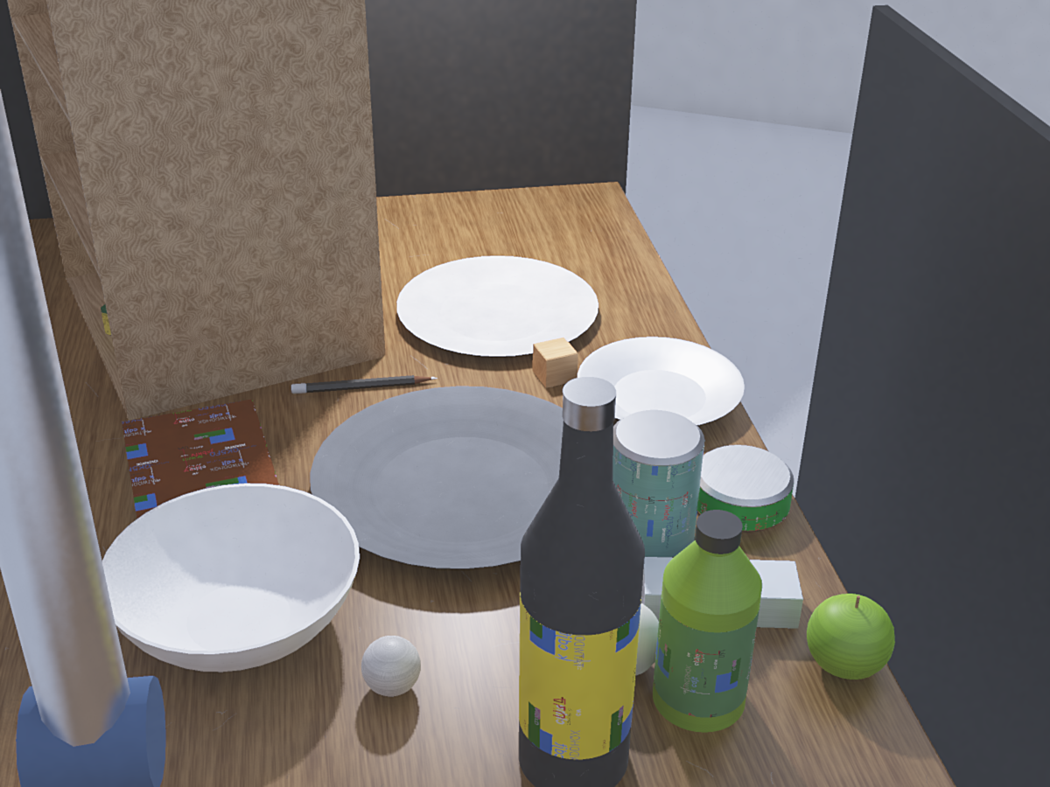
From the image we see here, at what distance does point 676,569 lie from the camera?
0.867 meters

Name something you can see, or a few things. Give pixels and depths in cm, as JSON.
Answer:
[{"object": "can", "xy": [659, 477], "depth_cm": 100.1}, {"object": "plate", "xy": [667, 378], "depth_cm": 128.6}]

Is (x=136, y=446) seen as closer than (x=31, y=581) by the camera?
No

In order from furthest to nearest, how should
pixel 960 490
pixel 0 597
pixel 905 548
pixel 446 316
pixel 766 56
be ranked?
1. pixel 766 56
2. pixel 905 548
3. pixel 960 490
4. pixel 446 316
5. pixel 0 597

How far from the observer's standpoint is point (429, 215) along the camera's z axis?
1596 mm

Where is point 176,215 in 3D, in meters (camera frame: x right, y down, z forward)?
(-0.307, -0.157, 1.141)

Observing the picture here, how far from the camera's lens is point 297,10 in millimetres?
1098

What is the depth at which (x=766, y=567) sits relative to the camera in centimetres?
101.0

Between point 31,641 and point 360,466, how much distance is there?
0.561m

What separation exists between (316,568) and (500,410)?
26.9 cm

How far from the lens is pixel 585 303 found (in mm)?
1390

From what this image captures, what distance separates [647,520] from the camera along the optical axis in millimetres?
1026

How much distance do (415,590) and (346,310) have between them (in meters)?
0.351

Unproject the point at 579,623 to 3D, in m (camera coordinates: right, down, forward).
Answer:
(0.033, 0.137, 0.773)

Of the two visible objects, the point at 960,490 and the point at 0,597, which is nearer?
the point at 0,597

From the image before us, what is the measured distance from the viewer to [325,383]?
1263 mm

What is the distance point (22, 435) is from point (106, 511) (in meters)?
0.598

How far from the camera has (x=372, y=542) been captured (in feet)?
3.440
